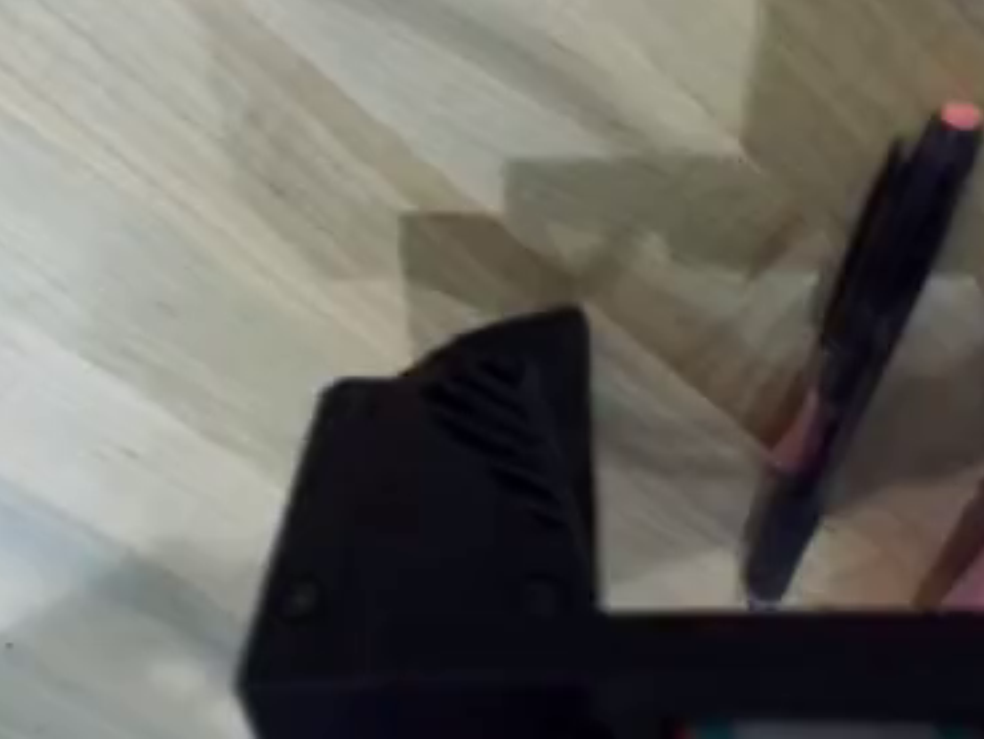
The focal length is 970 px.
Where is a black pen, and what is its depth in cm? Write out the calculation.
Position in the image: (862, 324)
Edges: (816, 338), (885, 367)
Apparent size = √((885 - 816)² + (367 - 338)²) = 75 px
Physical size ≈ 1.5 cm
Distance = focal length · physical size / apparent size = 970 · 1.5 / 75 = 19.4 cm
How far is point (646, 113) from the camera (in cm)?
18.6
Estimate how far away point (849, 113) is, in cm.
18.5
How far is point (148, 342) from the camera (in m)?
0.215
